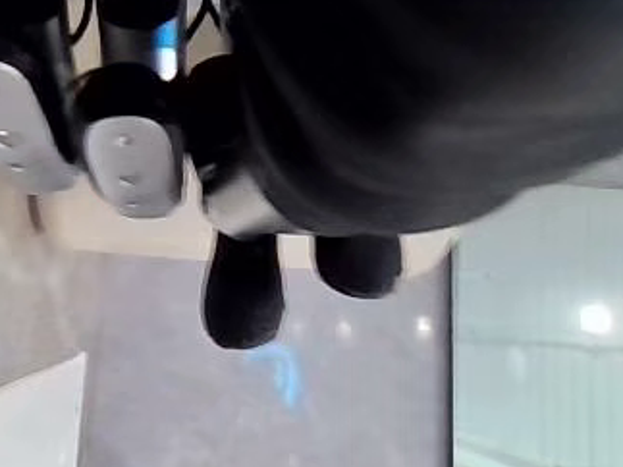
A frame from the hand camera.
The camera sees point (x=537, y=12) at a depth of 6 centimeters.
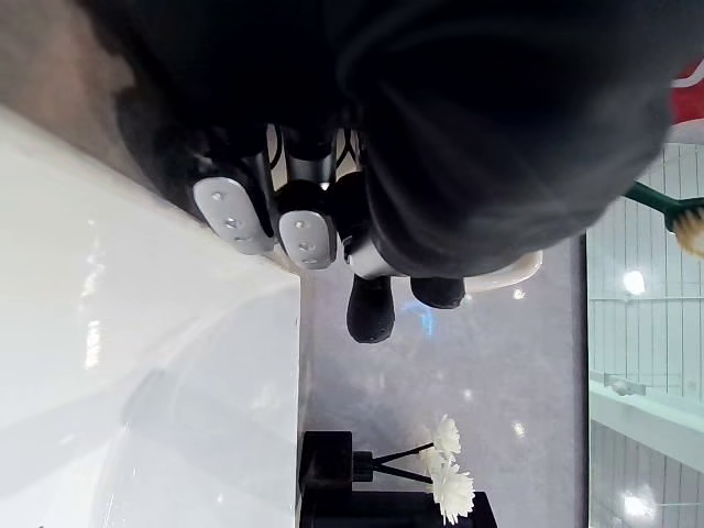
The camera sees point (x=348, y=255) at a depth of 11 centimeters.
